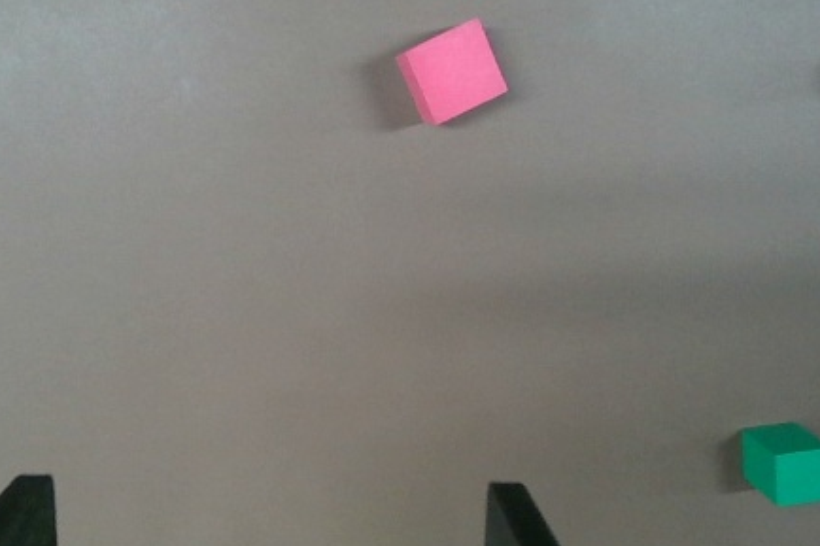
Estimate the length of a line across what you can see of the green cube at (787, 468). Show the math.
True span: about 7.0 cm
Edge pixels: (787, 424), (787, 505)
Span in pixels = 505 - 424 = 81 px
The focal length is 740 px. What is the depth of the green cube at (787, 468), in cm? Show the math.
Distance from the camera = focal length * true span / span in pixels = 740 * 7.0 / 81 = 64.0 cm
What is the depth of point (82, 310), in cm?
63.7
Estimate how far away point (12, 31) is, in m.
0.590
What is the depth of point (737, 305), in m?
0.640
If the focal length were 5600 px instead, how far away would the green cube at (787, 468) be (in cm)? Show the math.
Distance from the camera = focal length * true span / span in pixels = 5600 * 7.0 / 81 = 484.0 cm
